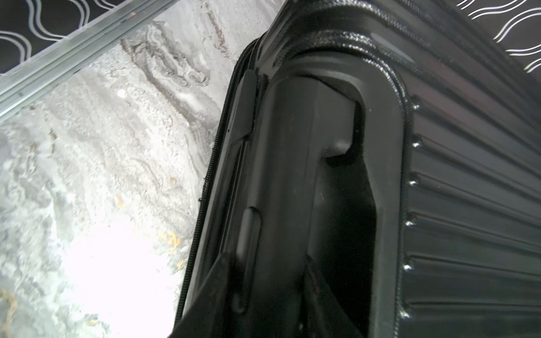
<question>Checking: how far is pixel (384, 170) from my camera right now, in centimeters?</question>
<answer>9.1 centimeters</answer>
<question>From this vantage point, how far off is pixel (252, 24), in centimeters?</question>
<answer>31.9 centimeters</answer>
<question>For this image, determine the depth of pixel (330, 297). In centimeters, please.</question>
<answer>6.3 centimeters</answer>
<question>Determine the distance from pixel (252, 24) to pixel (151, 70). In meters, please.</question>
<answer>0.178 meters</answer>
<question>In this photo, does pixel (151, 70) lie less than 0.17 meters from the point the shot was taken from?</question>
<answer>No</answer>
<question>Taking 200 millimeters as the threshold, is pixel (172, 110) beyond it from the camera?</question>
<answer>Yes</answer>
